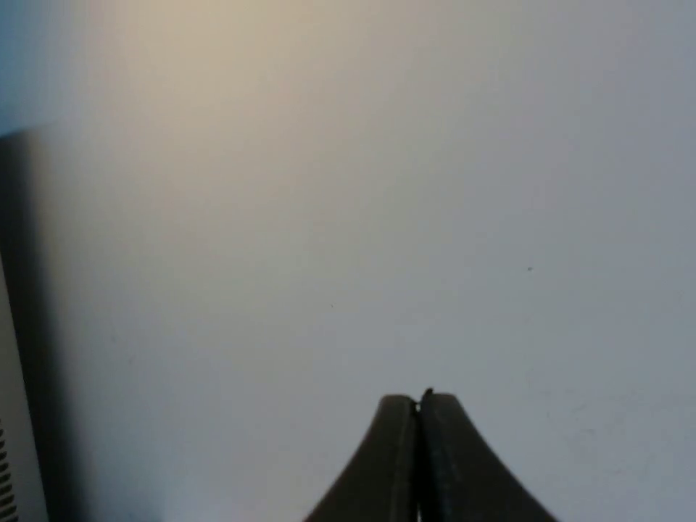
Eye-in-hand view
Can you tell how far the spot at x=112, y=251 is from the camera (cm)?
~103.6 cm

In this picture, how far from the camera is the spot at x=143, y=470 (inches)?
~43.8 in

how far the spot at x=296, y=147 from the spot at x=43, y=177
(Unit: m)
~0.540 m

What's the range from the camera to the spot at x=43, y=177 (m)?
~1.104 m

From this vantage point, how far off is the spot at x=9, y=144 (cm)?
~114.4 cm

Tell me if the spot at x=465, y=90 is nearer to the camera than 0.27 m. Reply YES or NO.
NO

